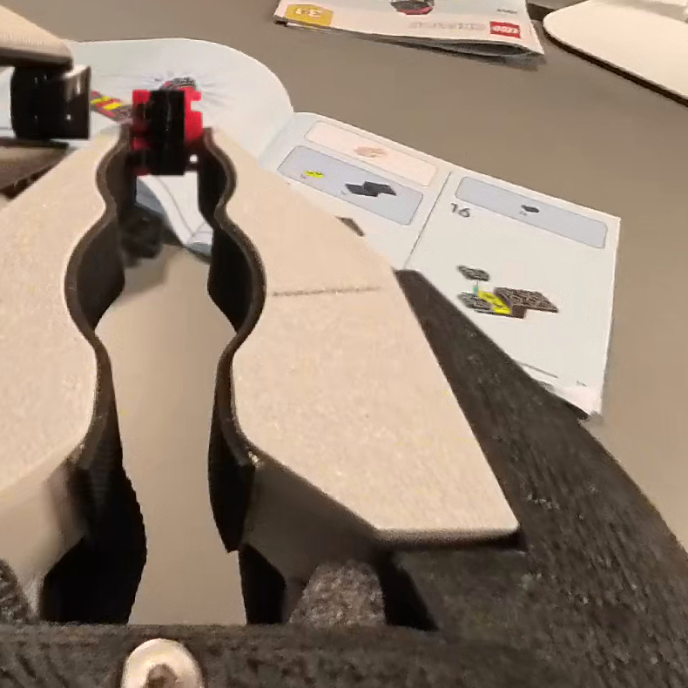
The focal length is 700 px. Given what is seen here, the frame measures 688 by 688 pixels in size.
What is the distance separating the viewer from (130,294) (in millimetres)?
223

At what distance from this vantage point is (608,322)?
25.9cm

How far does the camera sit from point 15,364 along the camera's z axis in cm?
7.7

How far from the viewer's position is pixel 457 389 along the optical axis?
0.086 meters

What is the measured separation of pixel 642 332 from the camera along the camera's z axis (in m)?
0.263

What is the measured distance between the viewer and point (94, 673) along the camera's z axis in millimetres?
54
